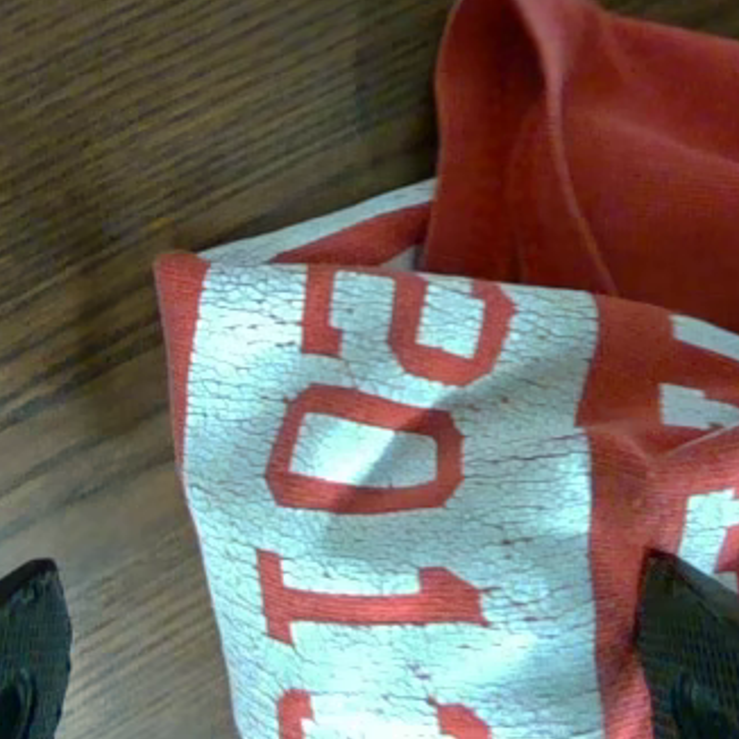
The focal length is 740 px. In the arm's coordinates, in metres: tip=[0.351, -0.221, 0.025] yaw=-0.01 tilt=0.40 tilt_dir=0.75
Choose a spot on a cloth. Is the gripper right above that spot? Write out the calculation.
Cloth: pixel (715, 357)
Going straight down, the gripper lands at: (344, 586)
Gap right in the image ≈ 0.057 m
Gap up in the image ≈ 0.029 m
Image right, in the arm's axes = (cos(yaw), sin(yaw)) = (cos(-0.01), sin(-0.01)) = (1.000, -0.010)
Image up, in the arm's axes = (-sin(yaw), cos(yaw)) = (0.010, 1.000)
Move = gap right × image right + gap up × image up = 0.057 × (1.000, -0.010) + 0.029 × (0.010, 1.000) = (0.057, 0.028) m
New position = tip + move = (0.351, -0.221) + (0.057, 0.028) = (0.408, -0.193) m
Length of the move = √(0.057² + 0.028²) = 0.064 m
Lined up (within 0.02 m)? 0.064 ≥ 0.02, so no
